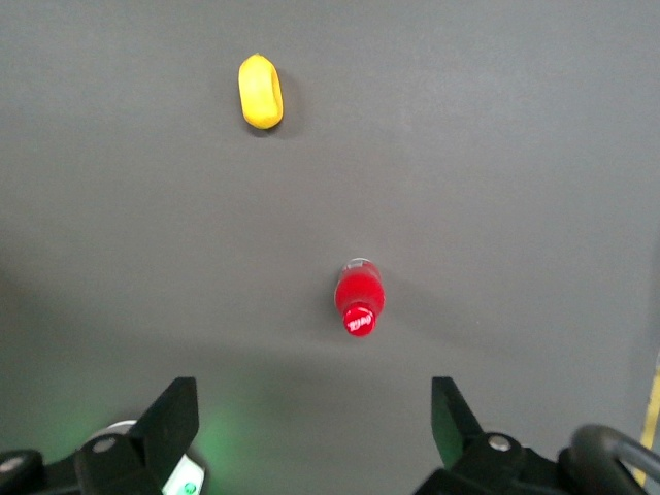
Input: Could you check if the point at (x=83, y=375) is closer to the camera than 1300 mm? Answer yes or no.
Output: Yes.
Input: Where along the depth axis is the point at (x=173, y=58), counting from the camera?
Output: Measured from the camera, the point at (x=173, y=58) is 492 mm away.
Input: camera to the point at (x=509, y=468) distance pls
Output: The distance from the camera to the point at (x=509, y=468) is 85 mm.
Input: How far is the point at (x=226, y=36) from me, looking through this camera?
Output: The image puts the point at (x=226, y=36) at a depth of 487 mm.
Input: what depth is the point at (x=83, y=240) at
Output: The point at (x=83, y=240) is at a depth of 525 mm.
